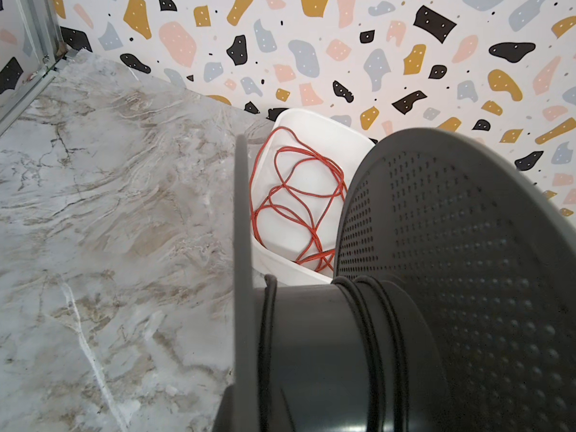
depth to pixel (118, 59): 50.4 cm
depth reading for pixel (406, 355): 10.8 cm
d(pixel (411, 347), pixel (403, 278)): 2.5 cm
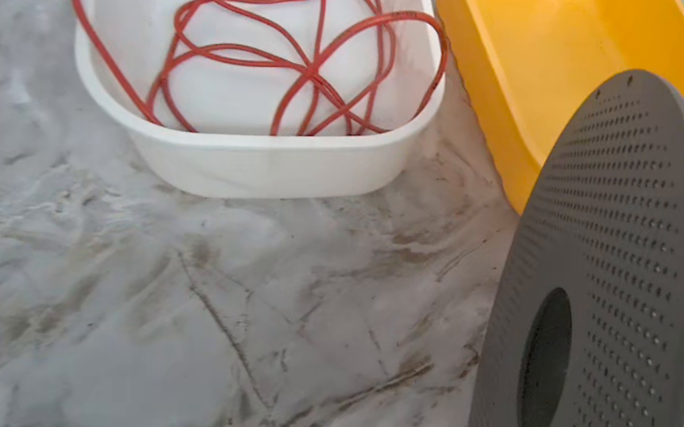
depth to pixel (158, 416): 27.0 cm
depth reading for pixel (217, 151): 27.2 cm
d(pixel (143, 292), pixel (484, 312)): 17.0 cm
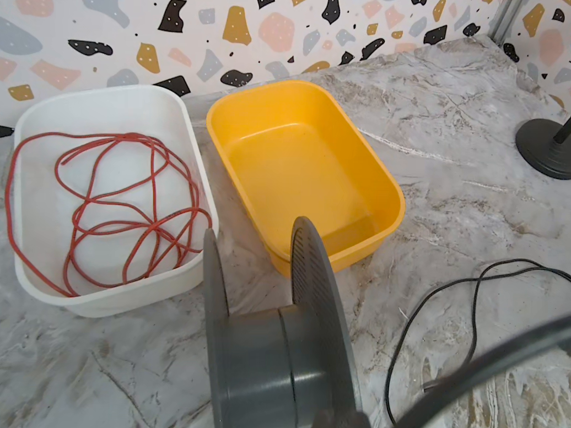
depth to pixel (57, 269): 40.3 cm
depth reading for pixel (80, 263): 41.8 cm
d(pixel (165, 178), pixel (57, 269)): 14.1 cm
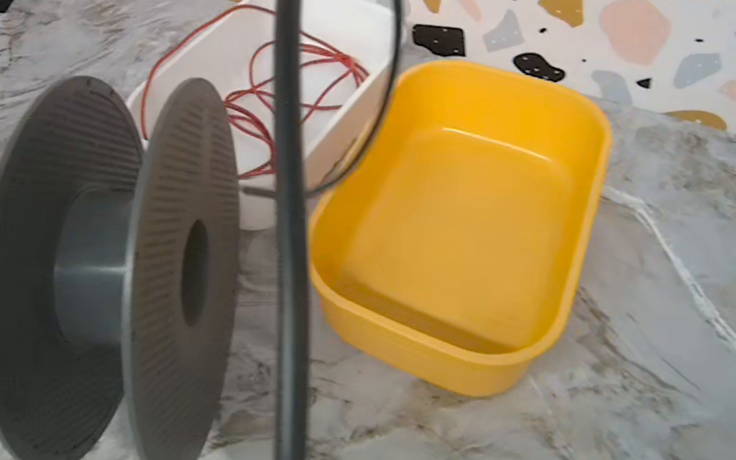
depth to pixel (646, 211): 50.7 cm
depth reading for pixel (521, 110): 51.5 cm
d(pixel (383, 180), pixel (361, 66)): 14.8 cm
